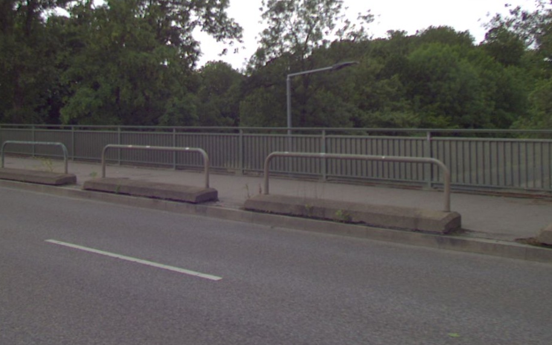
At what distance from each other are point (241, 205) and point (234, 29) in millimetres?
24938

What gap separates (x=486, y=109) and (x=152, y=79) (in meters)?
47.6

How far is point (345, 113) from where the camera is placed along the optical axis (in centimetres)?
3781

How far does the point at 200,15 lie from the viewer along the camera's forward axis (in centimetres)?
3382

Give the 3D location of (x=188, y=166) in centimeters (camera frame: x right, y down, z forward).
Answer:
(-250, -17, 1690)

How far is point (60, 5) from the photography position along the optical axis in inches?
1197

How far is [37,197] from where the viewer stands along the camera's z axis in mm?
13065

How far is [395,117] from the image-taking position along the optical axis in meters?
53.3

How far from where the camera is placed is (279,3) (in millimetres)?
37129

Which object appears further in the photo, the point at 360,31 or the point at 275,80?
the point at 360,31

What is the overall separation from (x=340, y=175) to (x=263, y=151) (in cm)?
225

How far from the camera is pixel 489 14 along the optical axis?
16.7m

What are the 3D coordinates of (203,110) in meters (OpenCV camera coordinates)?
(-3.94, -3.26, 32.36)

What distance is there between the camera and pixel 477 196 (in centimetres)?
1210

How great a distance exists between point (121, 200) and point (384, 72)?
5684 cm

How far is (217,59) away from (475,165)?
25870 millimetres

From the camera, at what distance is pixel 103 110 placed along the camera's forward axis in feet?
94.1

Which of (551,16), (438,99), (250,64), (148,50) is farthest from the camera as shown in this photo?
(438,99)

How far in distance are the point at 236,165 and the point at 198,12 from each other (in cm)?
2075

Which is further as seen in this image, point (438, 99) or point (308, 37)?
point (438, 99)

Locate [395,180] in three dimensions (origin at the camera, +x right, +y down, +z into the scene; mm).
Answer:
(2529, 141, 13344)

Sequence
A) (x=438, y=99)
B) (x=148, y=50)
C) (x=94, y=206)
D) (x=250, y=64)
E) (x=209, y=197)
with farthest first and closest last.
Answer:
1. (x=438, y=99)
2. (x=250, y=64)
3. (x=148, y=50)
4. (x=94, y=206)
5. (x=209, y=197)

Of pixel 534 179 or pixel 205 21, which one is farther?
pixel 205 21
